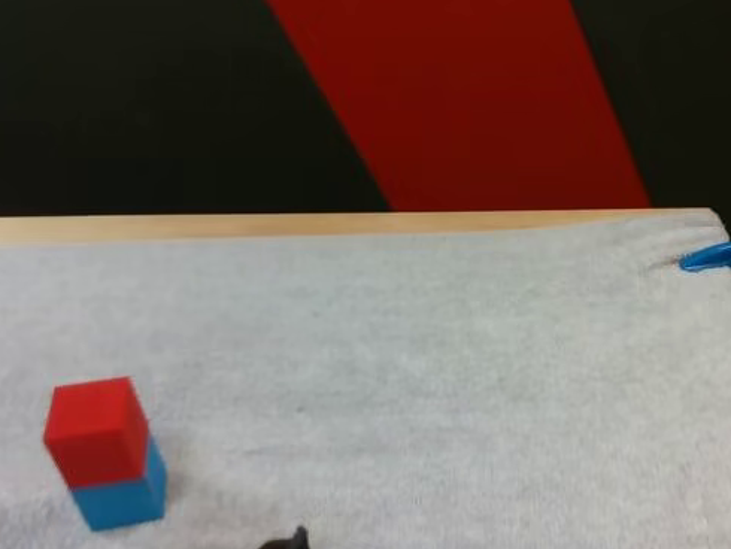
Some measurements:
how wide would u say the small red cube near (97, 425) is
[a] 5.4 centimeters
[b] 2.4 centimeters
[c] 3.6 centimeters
[a]
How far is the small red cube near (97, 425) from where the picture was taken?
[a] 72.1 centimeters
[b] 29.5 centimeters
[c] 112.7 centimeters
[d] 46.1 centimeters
[d]
